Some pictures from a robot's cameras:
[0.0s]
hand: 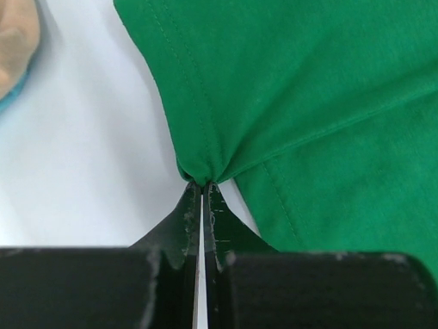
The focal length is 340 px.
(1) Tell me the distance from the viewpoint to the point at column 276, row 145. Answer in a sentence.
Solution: It's about 14.2 centimeters away.
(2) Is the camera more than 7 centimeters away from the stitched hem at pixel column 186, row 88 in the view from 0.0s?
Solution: yes
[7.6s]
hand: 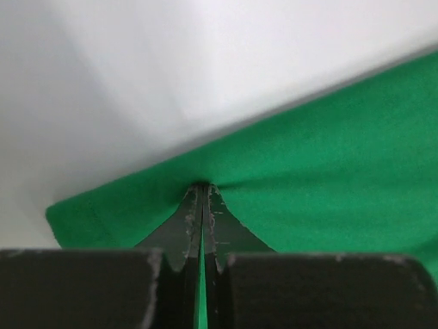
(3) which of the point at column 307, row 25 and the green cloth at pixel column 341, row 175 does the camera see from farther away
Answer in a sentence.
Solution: The green cloth at pixel column 341, row 175 is further away.
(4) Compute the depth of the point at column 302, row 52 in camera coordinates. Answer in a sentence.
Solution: The depth is 13.4 centimeters.
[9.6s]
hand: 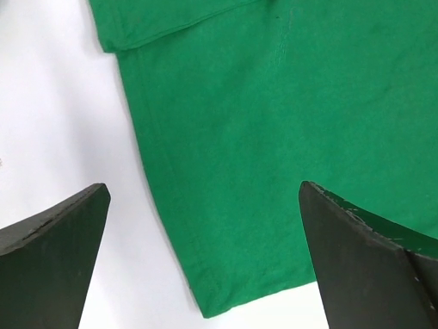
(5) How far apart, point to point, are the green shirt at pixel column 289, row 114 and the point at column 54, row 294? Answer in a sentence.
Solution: My estimate is 19.6 centimeters.
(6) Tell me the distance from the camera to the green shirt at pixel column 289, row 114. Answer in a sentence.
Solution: That's 24.8 centimeters.
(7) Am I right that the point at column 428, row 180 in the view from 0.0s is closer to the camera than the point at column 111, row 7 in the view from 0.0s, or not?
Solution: yes
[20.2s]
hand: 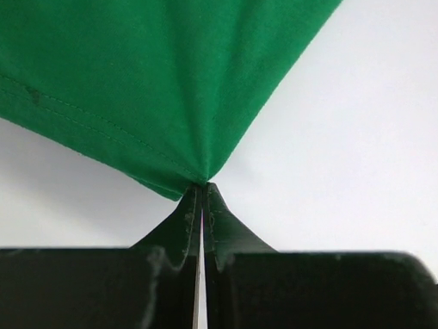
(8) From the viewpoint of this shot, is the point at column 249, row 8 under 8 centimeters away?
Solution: no
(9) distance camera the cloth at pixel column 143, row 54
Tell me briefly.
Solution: Looks like 12.3 centimeters.
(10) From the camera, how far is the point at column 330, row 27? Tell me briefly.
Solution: About 12.4 centimeters.
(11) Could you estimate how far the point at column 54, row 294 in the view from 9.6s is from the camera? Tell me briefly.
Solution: Close to 9.7 centimeters.
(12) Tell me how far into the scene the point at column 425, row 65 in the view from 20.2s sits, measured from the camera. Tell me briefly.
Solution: 13.6 centimeters or so.
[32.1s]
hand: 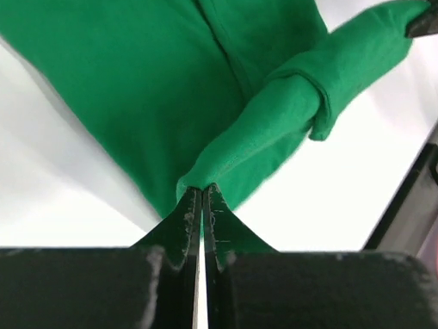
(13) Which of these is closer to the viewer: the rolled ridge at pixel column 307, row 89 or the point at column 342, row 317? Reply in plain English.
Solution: The point at column 342, row 317, by the look of it.
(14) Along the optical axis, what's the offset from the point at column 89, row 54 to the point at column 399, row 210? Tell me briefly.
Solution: Roughly 29.6 centimeters.
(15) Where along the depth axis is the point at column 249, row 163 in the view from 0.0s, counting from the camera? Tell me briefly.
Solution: Depth: 14.7 centimeters.
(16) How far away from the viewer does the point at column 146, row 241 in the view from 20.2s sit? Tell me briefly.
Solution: Somewhere near 8.6 centimeters.
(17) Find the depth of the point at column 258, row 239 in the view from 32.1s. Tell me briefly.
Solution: Estimated at 8.7 centimeters.
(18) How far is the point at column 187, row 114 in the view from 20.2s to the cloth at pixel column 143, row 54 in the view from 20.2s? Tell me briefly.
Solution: roughly 2.9 centimeters
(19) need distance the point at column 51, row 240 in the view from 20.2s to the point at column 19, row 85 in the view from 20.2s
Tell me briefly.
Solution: Roughly 10.7 centimeters in a straight line.
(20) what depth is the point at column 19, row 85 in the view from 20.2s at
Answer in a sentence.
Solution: I'd estimate 12.9 centimeters.
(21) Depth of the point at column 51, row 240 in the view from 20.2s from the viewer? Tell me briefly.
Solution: 20.0 centimeters.
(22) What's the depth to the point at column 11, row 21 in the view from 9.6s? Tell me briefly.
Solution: Somewhere near 25.0 centimeters.
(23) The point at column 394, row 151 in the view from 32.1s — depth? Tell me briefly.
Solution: 43.7 centimeters from the camera.
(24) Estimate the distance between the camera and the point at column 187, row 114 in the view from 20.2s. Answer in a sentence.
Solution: It's 13.7 centimeters away.
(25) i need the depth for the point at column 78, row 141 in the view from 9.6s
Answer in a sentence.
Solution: It's about 25.7 centimeters away.
